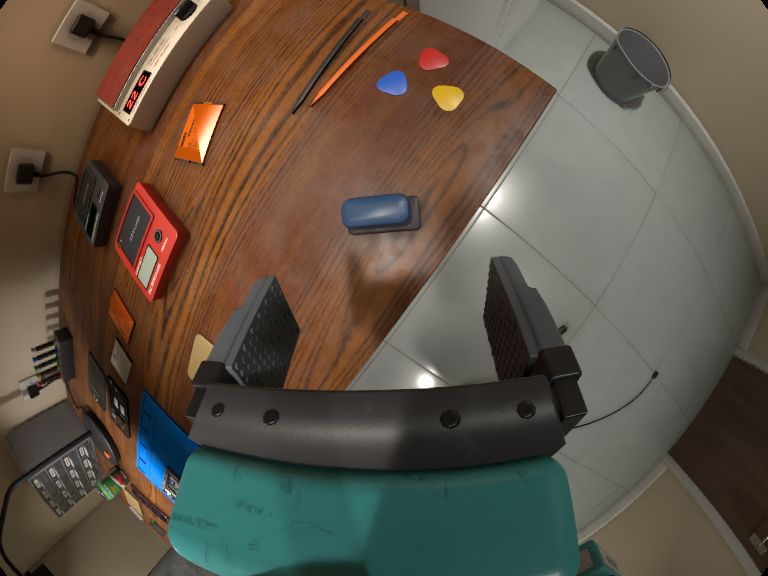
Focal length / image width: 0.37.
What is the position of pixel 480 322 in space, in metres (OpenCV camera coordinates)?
(0.352, 0.126, 0.999)

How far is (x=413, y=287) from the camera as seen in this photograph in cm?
25.1

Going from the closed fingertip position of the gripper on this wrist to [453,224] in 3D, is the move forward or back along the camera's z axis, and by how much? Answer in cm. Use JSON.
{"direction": "forward", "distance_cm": 10.6}

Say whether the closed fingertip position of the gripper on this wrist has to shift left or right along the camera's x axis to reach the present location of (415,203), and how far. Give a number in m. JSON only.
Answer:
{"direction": "right", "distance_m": 0.025}

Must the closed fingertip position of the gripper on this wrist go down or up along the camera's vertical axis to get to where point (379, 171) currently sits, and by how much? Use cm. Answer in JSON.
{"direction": "up", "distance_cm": 10.7}

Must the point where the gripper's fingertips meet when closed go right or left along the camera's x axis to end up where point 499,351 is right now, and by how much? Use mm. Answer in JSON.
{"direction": "right", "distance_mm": 47}

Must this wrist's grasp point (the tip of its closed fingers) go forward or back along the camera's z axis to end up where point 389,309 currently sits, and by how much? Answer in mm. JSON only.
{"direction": "forward", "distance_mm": 126}

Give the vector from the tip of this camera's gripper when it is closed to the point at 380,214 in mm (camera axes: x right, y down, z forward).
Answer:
(-2, -53, 52)

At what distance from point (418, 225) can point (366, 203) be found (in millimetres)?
55

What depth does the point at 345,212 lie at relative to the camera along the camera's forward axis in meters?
0.19

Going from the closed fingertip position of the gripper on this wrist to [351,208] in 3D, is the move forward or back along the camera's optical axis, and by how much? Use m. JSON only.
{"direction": "forward", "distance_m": 0.053}

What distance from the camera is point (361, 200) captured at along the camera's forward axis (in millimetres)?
184

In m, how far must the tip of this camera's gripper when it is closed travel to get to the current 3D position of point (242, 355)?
0.07

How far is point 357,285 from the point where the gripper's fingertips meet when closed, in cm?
12.9

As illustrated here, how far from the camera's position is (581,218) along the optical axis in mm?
875

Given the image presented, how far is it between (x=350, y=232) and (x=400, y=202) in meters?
0.06

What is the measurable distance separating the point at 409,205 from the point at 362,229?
0.04 m

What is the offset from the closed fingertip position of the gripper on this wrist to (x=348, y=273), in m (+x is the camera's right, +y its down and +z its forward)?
(-0.032, -0.018, 0.126)

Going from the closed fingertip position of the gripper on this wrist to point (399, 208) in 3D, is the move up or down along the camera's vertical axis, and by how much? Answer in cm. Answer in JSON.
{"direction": "up", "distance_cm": 5.6}

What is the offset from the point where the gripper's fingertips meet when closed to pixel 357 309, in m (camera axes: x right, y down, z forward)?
(-0.024, 0.015, 0.130)
